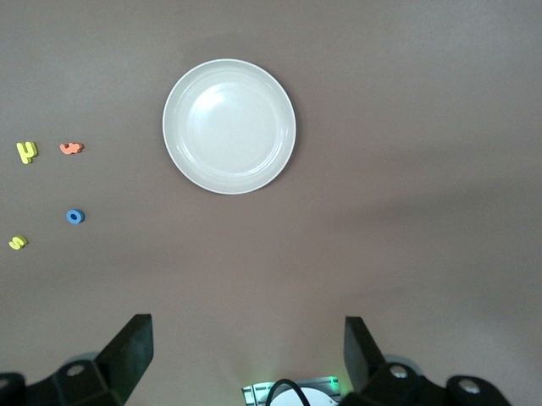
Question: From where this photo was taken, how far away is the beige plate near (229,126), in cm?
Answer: 50.4 centimetres

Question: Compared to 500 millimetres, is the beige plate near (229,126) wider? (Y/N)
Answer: N

